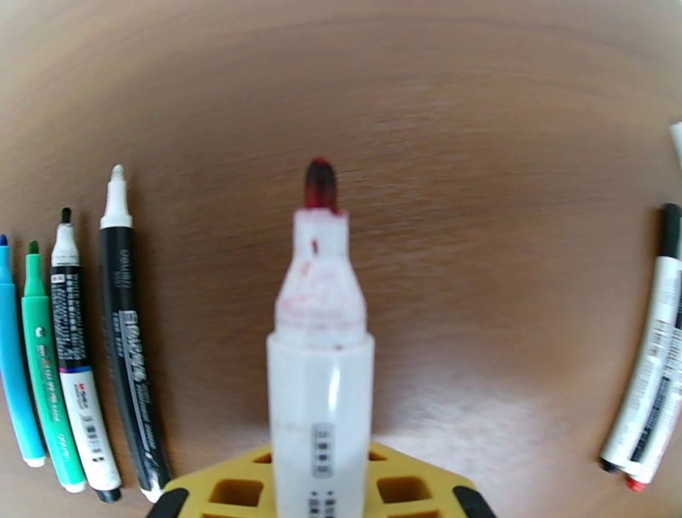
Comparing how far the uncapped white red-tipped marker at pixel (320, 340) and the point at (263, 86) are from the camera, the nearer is the uncapped white red-tipped marker at pixel (320, 340).
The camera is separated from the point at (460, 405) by 12 cm.
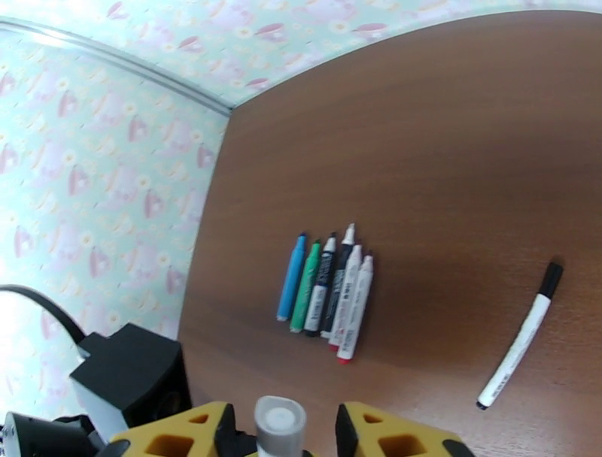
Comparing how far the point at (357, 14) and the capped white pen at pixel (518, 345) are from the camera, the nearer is the capped white pen at pixel (518, 345).
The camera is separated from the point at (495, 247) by 25 cm.
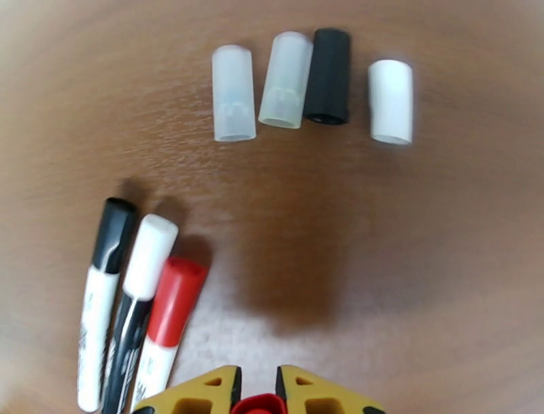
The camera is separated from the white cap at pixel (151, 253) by 11 cm.
